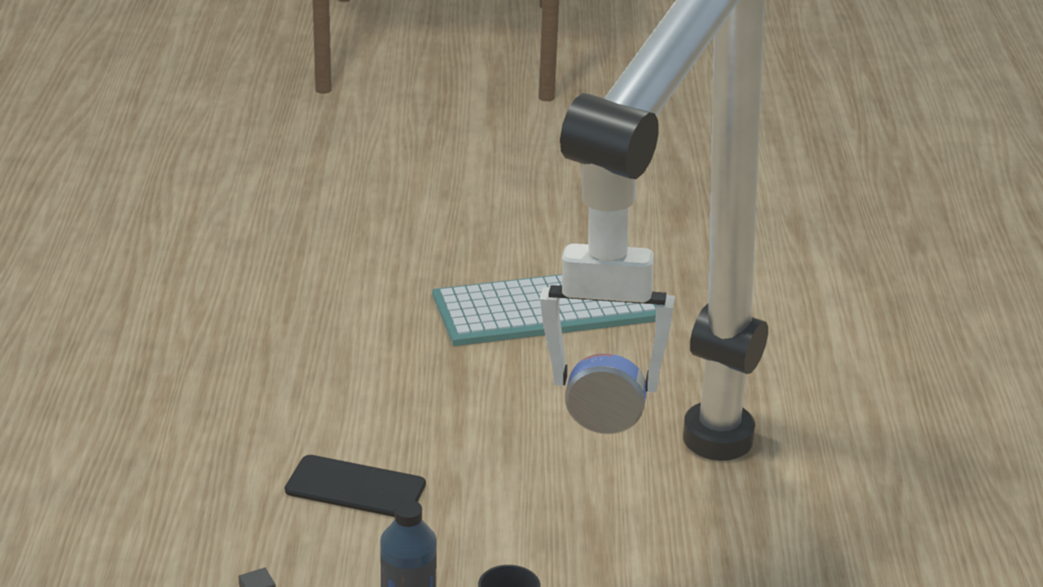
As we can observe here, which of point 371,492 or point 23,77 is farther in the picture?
point 23,77

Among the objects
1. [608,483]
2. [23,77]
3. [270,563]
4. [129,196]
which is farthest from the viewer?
[23,77]

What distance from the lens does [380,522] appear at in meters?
2.204

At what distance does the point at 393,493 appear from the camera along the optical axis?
2237mm

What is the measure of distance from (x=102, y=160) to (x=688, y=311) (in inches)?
38.49

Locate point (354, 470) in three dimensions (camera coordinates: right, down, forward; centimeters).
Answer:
(-20.5, 21.6, 227.3)

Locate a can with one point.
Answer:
[605, 394]

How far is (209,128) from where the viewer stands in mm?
3024

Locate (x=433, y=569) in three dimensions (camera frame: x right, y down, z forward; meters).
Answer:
(-0.097, 0.302, 2.030)

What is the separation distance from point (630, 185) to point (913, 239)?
108.0 centimetres

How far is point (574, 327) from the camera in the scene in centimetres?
255.2

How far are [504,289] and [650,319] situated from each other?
210 mm

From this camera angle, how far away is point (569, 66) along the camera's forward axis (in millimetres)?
3262

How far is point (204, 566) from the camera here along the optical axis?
2.128 meters

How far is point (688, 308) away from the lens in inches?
103.06

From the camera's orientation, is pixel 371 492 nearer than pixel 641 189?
Yes

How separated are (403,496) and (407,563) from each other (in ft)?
0.774

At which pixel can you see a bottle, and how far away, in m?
(408,549), 2.000 m

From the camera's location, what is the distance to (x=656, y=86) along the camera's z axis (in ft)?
5.996
